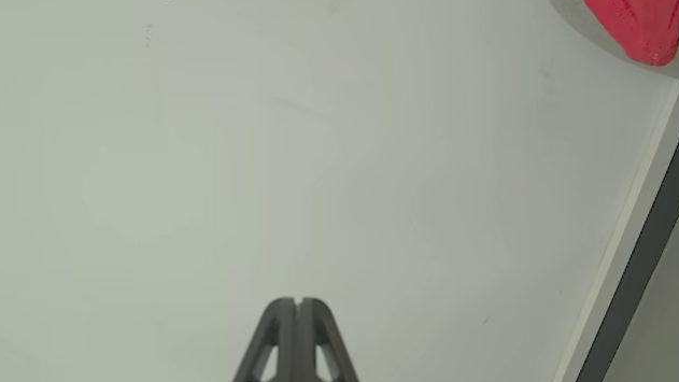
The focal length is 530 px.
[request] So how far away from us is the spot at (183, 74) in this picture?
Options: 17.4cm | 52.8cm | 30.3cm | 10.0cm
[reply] 52.8cm
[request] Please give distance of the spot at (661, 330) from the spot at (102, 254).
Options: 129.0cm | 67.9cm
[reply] 67.9cm
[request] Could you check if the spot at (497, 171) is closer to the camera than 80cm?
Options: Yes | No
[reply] Yes
